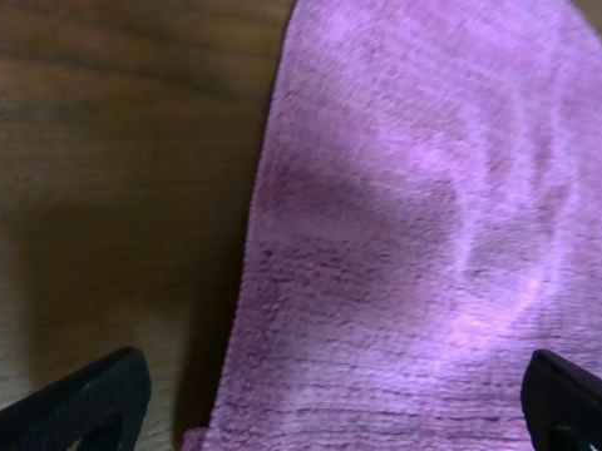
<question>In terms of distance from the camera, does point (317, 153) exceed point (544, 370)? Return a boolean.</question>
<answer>True</answer>
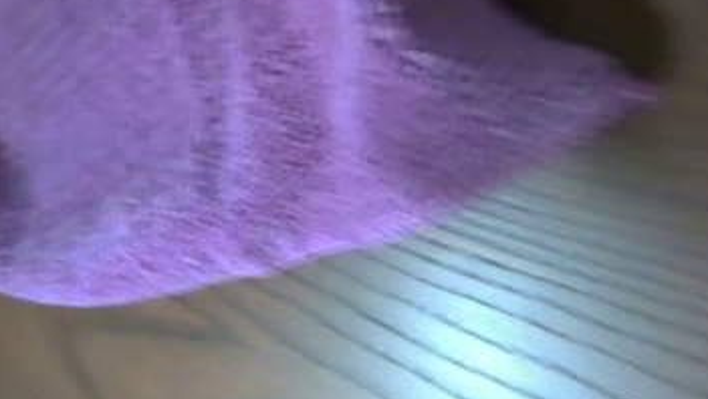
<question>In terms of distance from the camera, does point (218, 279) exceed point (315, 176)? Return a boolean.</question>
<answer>True</answer>
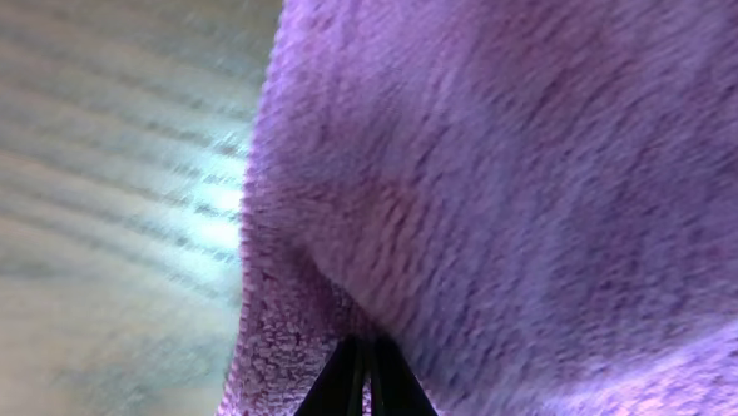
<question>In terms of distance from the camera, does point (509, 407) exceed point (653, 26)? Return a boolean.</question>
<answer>True</answer>
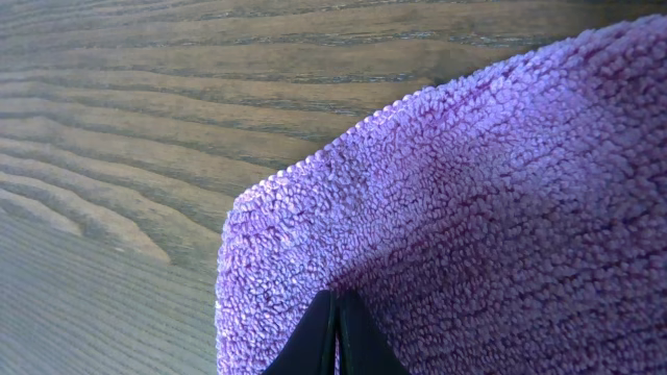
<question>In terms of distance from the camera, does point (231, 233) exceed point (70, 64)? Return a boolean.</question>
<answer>False</answer>
